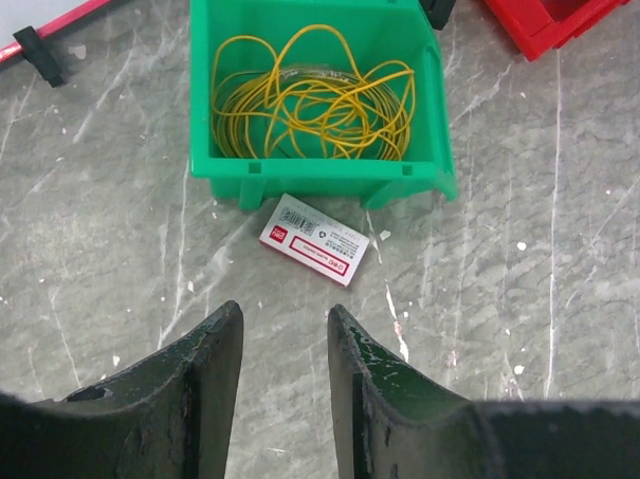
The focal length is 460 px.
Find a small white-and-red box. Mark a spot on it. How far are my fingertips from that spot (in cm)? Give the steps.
Where the fingertips would meet: at (284, 309), depth ~ 14.9 cm
Small white-and-red box: at (303, 232), depth ~ 31.4 cm
Ahead = object depth - fingertip depth = 31.4 - 14.9 = 16.5 cm
Right of the fingertips ~ 0.6 cm
Down from the fingertips ~ -3.4 cm
Distance = sqrt(ahead**2 + right**2 + down**2) = sqrt(16.5**2 + 0.6**2 + (-3.4)**2) = 16.9 cm
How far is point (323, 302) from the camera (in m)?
0.325
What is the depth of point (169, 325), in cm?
30.6
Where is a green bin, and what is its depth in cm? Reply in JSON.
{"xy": [384, 28], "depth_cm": 30.3}
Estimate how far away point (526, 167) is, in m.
0.371
